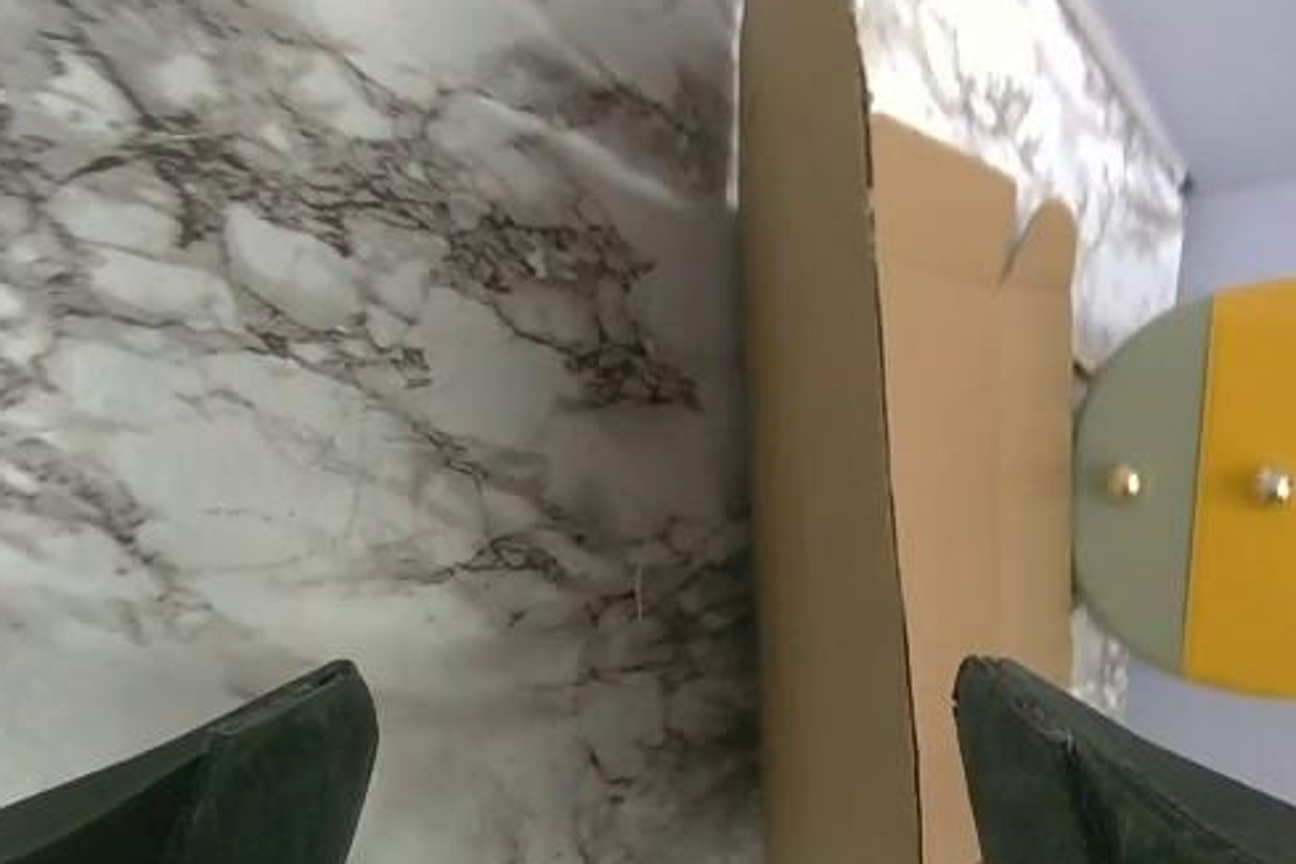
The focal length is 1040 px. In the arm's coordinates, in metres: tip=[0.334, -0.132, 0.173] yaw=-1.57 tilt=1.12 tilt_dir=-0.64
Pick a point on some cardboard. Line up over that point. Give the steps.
Cardboard: pixel (907, 340)
Where the gripper would land: (173, 603)
Offset right in the picture ~ 0.325 m
Offset up in the picture ~ 0.094 m
Picture right, in the arm's axes = (cos(yaw), sin(yaw)) = (cos(-1.57), sin(-1.57)) = (0.001, -1.000)
Picture up, in the arm's axes = (-sin(yaw), cos(yaw)) = (1.000, 0.001)
Move = offset right * picture right + offset up * picture up = 0.325 * (0.001, -1.000) + 0.094 * (1.000, 0.001) = (0.094, -0.325) m
Goal = tip + move = (0.334, -0.132) + (0.094, -0.325) = (0.428, -0.457) m
Distance to move = sqrt(0.094**2 + (-0.325)**2) = 0.338 m
Already lined up (within 0.02 m)? 0.338 >= 0.02, so no
